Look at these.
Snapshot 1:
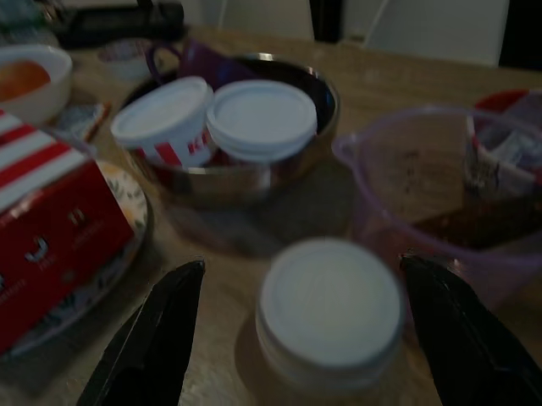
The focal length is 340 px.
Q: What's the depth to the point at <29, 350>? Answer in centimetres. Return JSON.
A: {"value_cm": 24.5}
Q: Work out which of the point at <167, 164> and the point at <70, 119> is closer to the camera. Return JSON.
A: {"value": "point at <167, 164>"}
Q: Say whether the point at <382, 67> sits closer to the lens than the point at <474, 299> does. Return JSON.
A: {"value": false}
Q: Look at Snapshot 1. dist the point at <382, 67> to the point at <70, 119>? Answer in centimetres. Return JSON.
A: {"value_cm": 45.6}
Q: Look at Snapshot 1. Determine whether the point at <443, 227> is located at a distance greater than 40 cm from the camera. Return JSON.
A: {"value": false}
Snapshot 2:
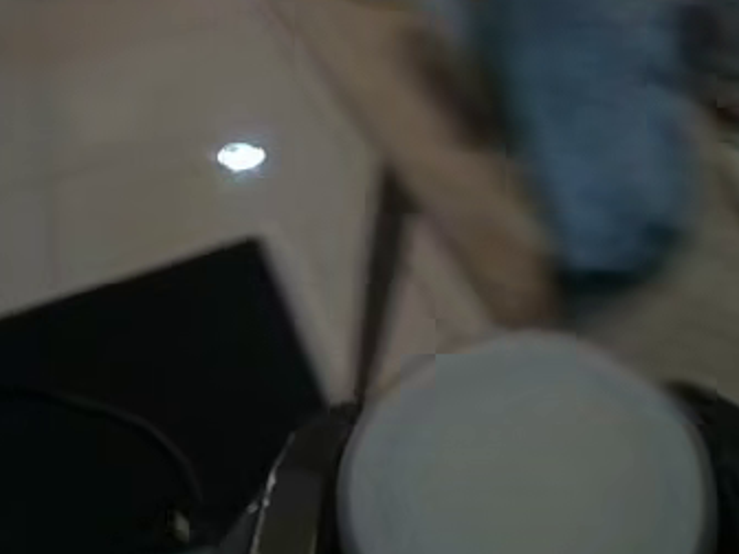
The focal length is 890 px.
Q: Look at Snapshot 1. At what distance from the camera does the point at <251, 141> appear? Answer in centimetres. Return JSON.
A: {"value_cm": 25.6}
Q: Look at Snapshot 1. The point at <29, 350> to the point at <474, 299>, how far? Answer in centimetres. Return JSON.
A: {"value_cm": 29.0}
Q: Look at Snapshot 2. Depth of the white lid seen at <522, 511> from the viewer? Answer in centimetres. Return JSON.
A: {"value_cm": 7.7}
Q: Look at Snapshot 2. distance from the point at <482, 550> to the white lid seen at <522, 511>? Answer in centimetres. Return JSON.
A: {"value_cm": 0.5}
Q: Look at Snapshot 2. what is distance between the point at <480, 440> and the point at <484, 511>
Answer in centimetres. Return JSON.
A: {"value_cm": 0.7}
